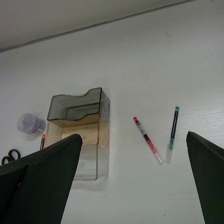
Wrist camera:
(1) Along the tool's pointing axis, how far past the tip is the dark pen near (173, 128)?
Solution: 185 mm
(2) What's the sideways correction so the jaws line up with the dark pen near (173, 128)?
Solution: 91 mm to the right
